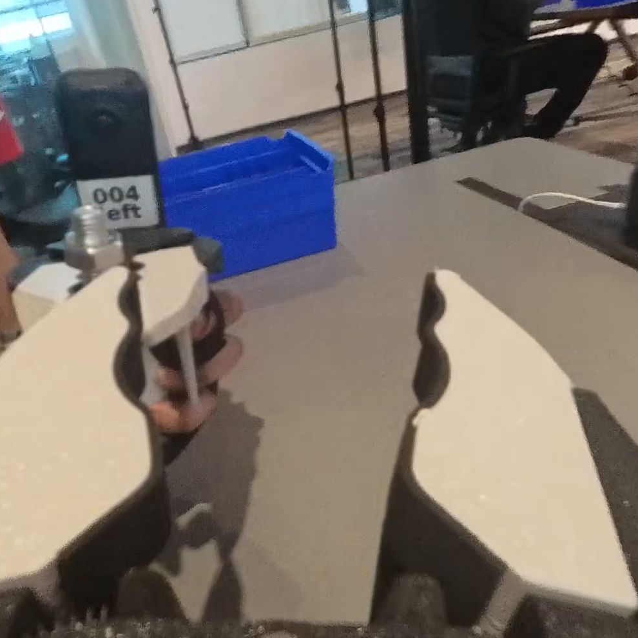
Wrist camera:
Camera-to-point at column 262, row 435 range? Measure in mm. Digits only.
Answer:
357
Is the point at column 145, row 498 farther from the camera than the blue bin at pixel column 254, row 198?
Answer:
no
Give an estimate of the distance between the blue bin at pixel column 254, row 198 and the point at column 621, row 91. Measure in mm. Digits only.
Answer:
4427
